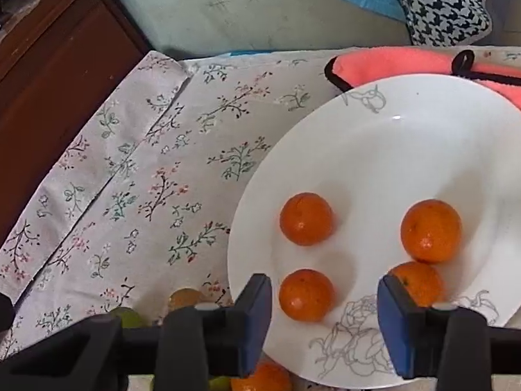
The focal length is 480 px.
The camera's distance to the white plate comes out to 12 inches.
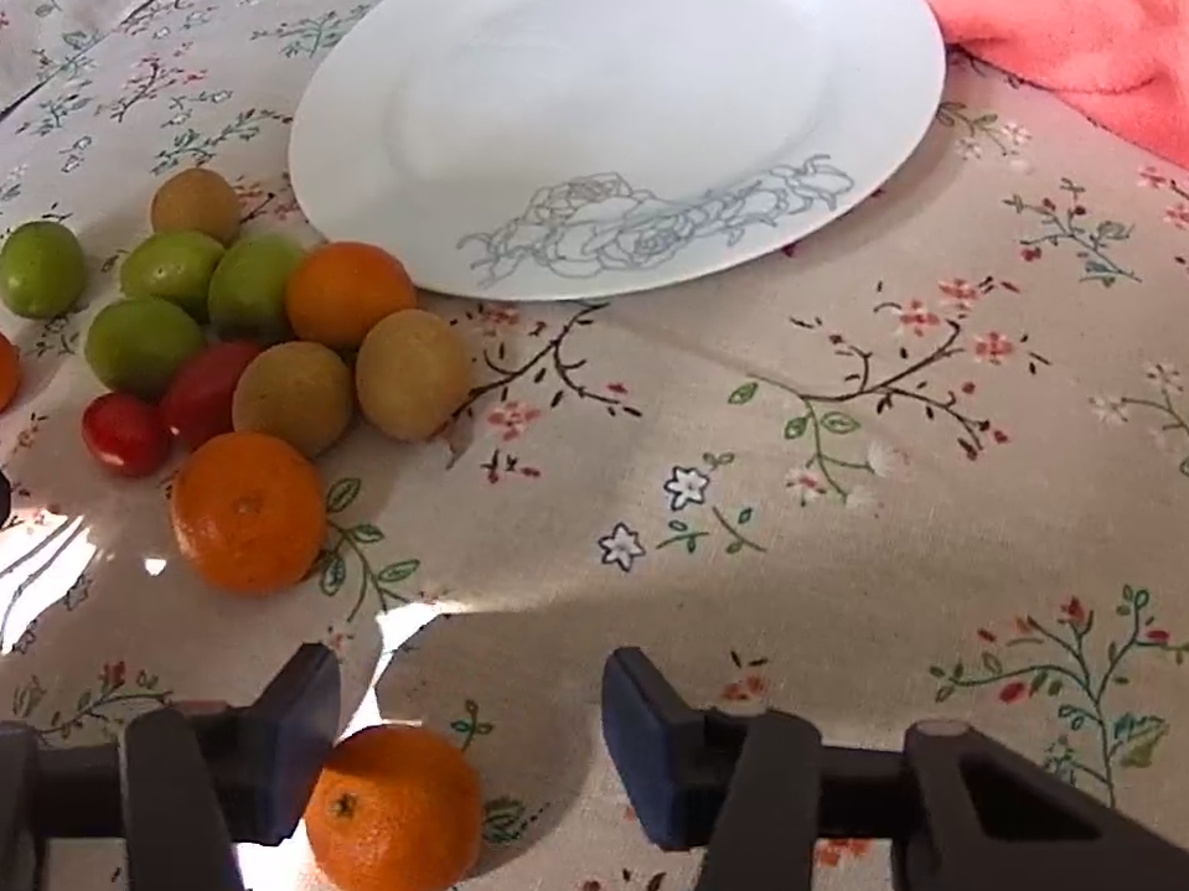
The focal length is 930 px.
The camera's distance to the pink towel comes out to 8 inches.
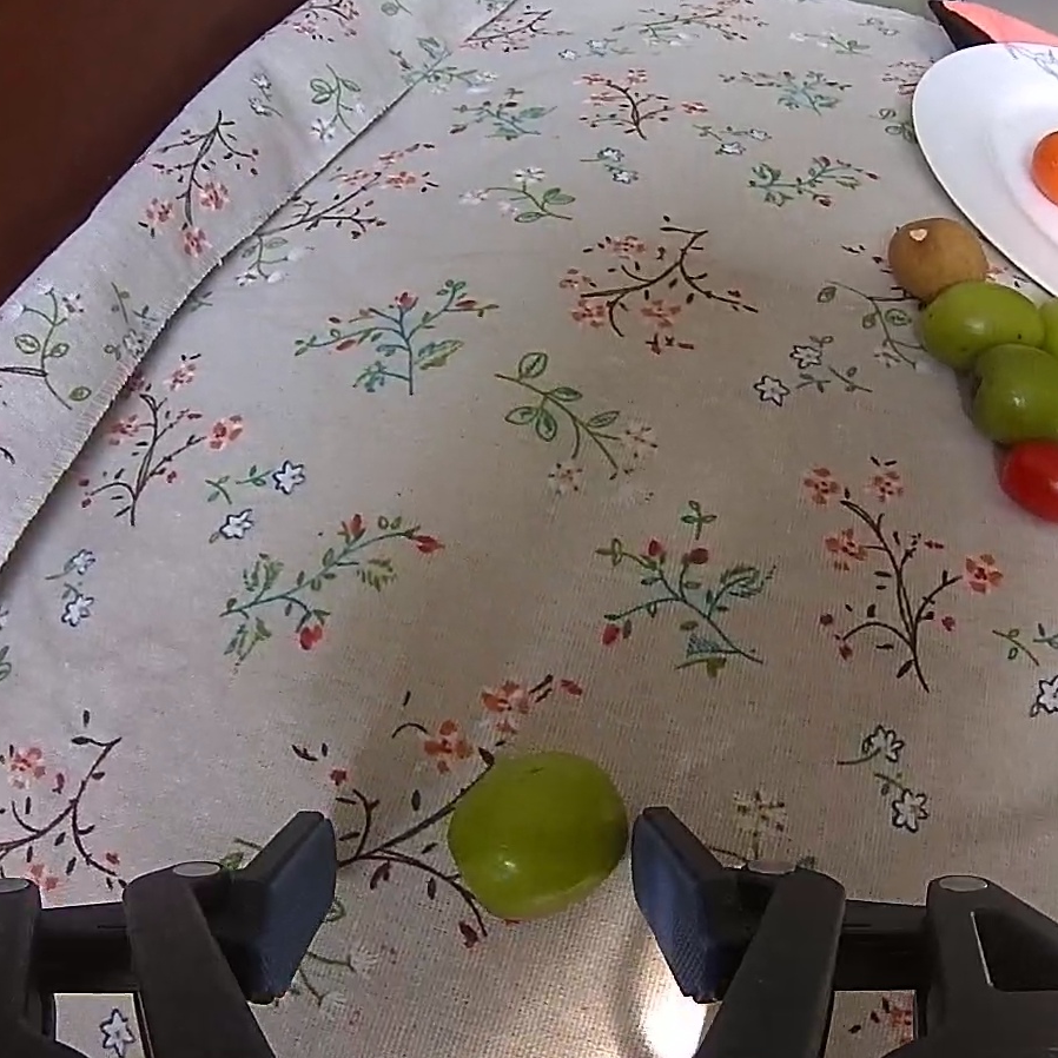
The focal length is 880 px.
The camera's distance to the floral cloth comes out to 9 inches.
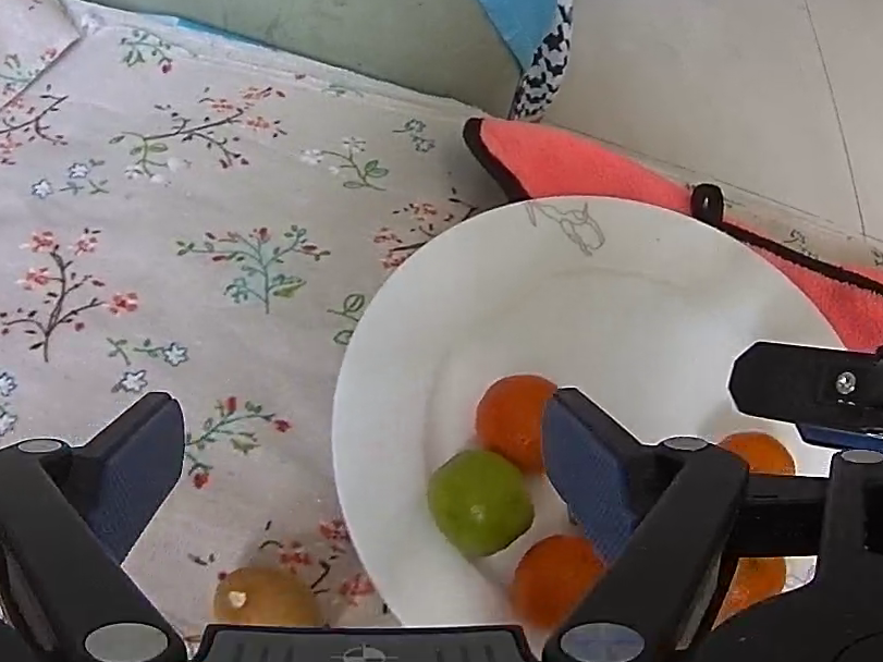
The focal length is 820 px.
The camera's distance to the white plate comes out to 12 inches.
